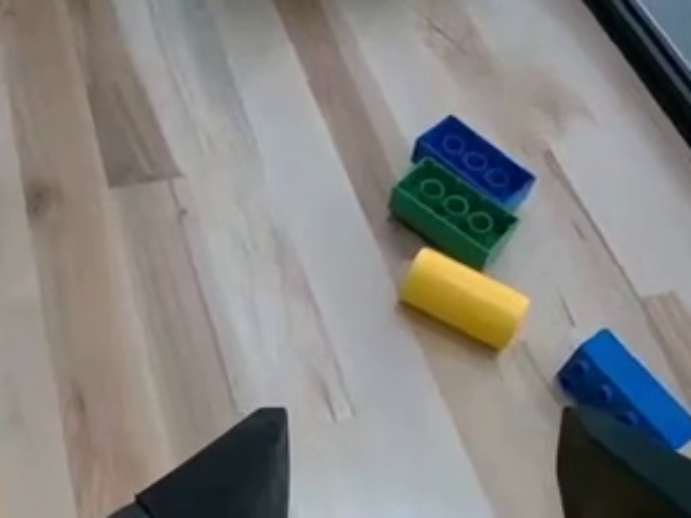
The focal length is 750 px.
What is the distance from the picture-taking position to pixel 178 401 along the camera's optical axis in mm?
345

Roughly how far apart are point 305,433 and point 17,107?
259 millimetres

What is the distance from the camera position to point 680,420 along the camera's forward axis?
13.24 inches

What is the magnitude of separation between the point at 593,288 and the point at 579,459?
339mm

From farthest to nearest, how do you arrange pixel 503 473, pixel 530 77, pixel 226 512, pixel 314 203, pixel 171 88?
pixel 530 77 → pixel 171 88 → pixel 314 203 → pixel 503 473 → pixel 226 512

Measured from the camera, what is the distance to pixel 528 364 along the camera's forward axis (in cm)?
38.1

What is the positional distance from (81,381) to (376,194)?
0.191 metres

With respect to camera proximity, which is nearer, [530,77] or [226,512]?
[226,512]

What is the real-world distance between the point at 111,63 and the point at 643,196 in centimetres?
33.7

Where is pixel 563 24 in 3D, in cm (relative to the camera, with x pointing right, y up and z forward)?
(15.6, 16.7, 54.6)

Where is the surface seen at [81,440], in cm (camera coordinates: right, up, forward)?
(-11.8, -8.2, 32.9)

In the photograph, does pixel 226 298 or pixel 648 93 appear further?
pixel 648 93

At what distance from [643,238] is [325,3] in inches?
10.41

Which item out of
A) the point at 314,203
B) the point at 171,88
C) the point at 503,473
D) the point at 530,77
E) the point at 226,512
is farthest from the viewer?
the point at 530,77

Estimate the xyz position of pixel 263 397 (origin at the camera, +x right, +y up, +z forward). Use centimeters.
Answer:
(-3.9, -6.6, 35.2)

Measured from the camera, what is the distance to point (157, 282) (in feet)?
1.251

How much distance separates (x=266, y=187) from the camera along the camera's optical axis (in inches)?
16.79

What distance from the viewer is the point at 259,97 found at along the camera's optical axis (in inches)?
18.37

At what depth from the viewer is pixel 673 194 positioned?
1.520 feet

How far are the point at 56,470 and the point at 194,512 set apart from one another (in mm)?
282

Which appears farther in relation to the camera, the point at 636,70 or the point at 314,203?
the point at 636,70

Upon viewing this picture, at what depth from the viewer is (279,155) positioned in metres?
0.441

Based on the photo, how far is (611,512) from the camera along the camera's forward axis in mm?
84
